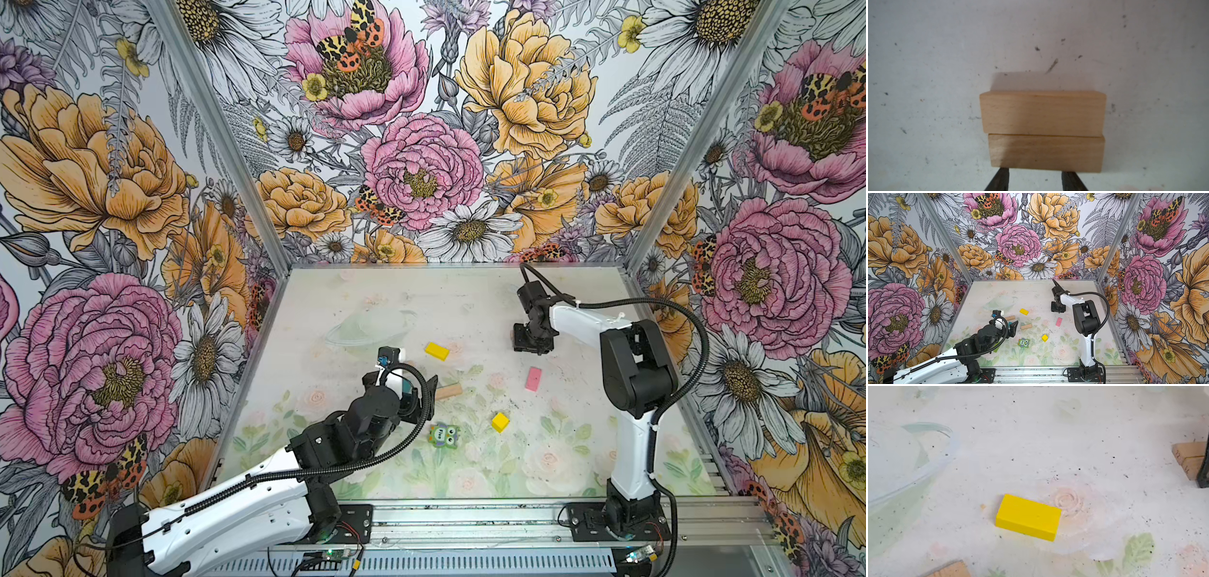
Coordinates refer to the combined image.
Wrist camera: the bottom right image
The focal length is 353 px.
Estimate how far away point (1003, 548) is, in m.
0.340
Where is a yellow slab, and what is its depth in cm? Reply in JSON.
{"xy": [1027, 517], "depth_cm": 35.0}
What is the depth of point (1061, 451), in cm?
43.7
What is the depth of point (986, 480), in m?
0.387
